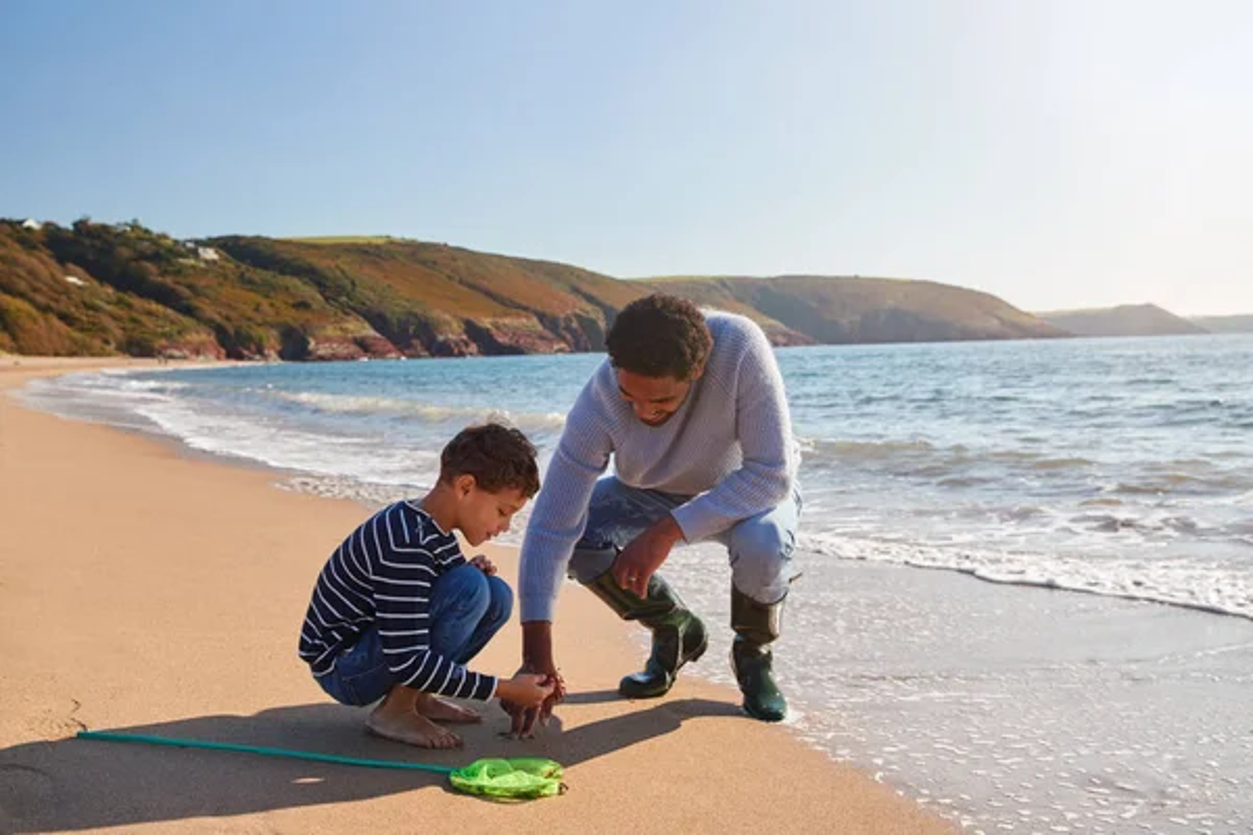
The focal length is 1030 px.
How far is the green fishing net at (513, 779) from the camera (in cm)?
241.4
